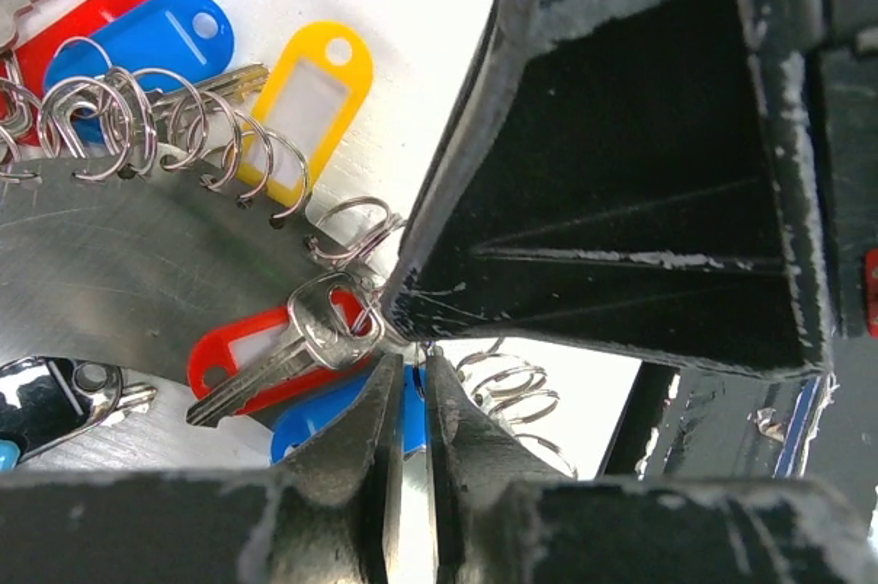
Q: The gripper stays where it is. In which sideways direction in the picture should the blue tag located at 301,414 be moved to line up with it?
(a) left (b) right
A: b
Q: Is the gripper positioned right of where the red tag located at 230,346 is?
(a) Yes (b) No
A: a
